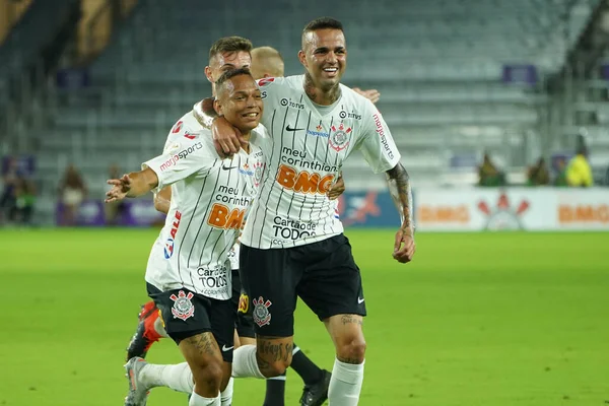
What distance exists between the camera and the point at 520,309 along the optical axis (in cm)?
2352

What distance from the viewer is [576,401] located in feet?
44.7

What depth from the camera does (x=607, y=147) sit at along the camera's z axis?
62.9 m

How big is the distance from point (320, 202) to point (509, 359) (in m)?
5.25

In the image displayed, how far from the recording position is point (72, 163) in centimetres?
6462

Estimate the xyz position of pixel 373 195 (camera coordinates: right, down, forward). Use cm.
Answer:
(171, -19, 5616)

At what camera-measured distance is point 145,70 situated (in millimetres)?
72125

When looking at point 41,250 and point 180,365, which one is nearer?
point 180,365

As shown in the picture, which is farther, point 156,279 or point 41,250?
point 41,250

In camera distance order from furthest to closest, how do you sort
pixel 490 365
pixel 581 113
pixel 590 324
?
1. pixel 581 113
2. pixel 590 324
3. pixel 490 365

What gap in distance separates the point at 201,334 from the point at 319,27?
190 centimetres

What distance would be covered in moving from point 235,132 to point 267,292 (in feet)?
3.51

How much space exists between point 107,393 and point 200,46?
59400mm

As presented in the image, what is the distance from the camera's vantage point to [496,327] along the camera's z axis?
20672 millimetres

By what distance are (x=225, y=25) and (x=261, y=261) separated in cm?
6307

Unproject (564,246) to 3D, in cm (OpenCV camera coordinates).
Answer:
(490, 81, 4241)

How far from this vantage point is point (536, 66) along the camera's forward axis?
64.6 metres

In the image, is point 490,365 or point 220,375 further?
point 490,365

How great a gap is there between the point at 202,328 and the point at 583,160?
1708 inches

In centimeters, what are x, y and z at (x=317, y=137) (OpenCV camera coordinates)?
(7, -35, 1191)

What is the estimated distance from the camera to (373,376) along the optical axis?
51.4 feet

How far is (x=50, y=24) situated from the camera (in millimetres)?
75187

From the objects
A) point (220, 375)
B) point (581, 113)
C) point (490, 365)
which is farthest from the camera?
point (581, 113)
